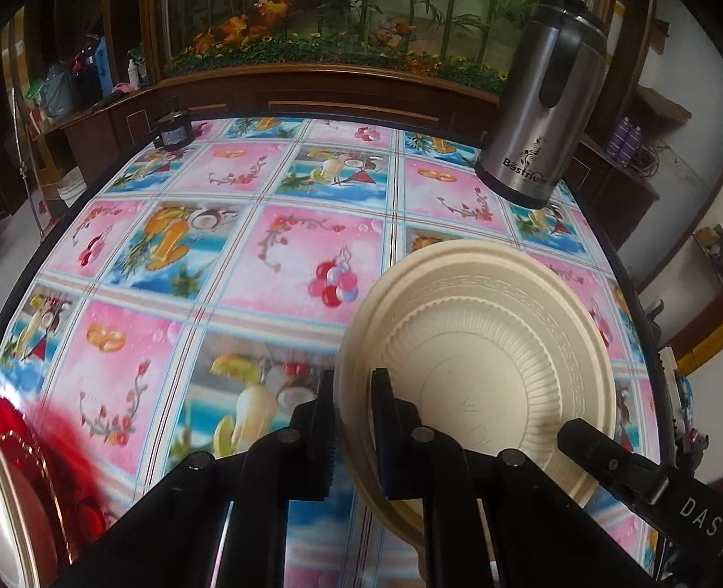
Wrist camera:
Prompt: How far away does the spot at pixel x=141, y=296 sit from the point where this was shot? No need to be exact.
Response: 21 centimetres

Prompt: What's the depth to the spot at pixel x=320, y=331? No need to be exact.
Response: 21 centimetres

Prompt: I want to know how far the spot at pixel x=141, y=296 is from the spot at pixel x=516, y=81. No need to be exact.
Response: 48 centimetres

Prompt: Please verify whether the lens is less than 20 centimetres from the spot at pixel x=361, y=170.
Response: no

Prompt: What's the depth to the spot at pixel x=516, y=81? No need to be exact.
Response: 26 centimetres

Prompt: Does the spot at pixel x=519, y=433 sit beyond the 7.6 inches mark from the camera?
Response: no

